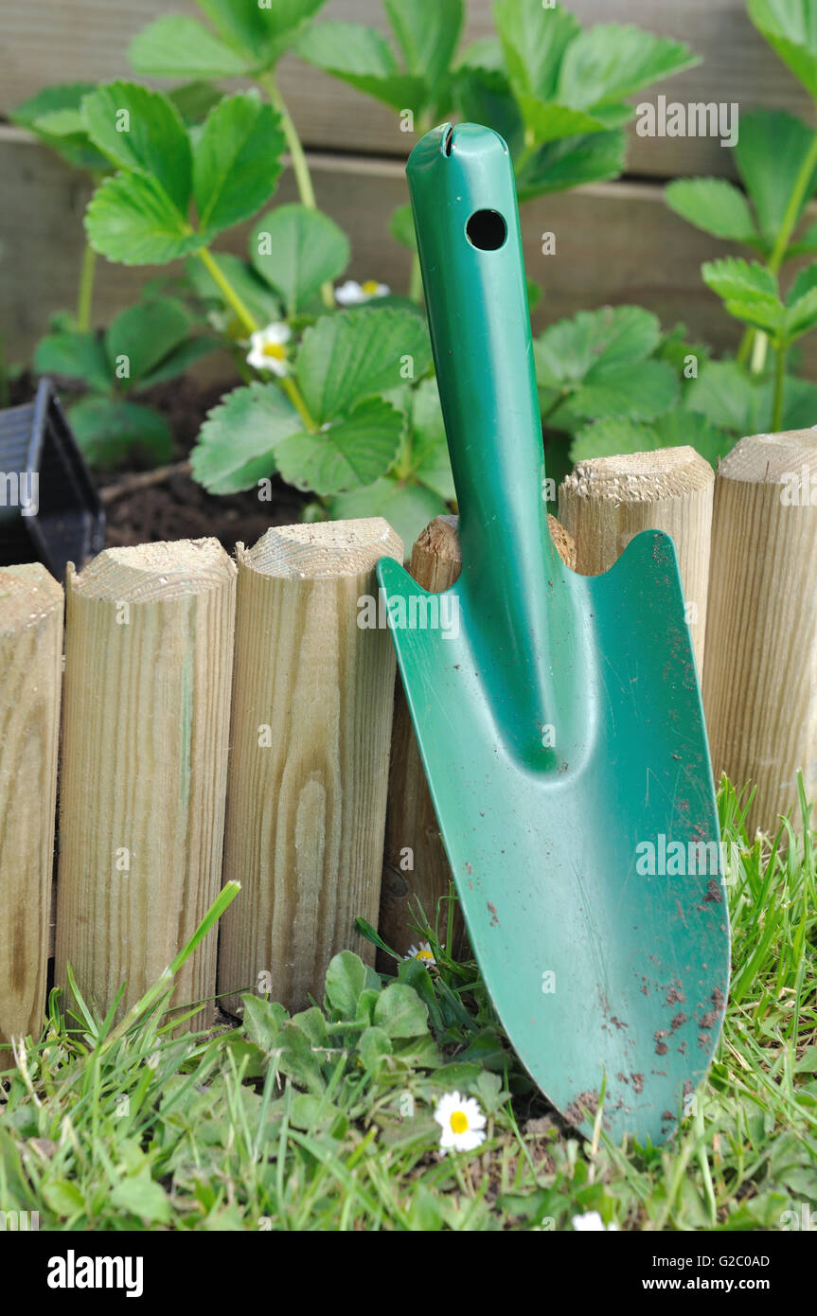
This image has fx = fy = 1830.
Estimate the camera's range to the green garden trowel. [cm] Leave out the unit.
54.1
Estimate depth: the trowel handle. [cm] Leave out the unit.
52.4
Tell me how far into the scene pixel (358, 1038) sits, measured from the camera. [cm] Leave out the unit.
52.1
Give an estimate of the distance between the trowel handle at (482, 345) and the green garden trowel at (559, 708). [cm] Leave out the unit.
10.9
